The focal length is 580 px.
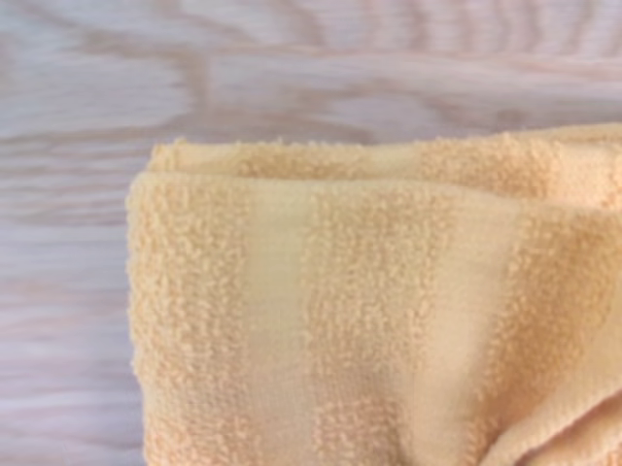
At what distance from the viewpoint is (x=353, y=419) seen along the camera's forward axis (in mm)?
154

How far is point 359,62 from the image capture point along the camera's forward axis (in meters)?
0.168

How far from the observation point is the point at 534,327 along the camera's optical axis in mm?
152

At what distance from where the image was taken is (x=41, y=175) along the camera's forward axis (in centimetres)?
16.2

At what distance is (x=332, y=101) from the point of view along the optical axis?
167 mm

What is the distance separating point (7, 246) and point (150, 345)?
0.050m

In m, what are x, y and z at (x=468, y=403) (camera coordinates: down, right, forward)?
(0.044, 0.039, 0.154)

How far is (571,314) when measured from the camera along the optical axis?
6.01 inches

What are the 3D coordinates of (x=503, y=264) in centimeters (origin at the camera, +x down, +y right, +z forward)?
(0.7, 4.7, 15.0)

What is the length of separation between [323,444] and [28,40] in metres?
0.137

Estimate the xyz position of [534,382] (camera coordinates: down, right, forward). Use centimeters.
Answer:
(3.9, 5.6, 15.4)

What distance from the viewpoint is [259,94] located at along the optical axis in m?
0.166

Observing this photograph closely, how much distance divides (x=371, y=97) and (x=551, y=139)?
5.2 cm

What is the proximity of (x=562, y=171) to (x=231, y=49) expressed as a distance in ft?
0.319

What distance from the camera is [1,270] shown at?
160 mm

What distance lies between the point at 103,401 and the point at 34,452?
2.2cm

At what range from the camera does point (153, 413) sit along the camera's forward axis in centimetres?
15.3

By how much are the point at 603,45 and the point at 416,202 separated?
0.078m
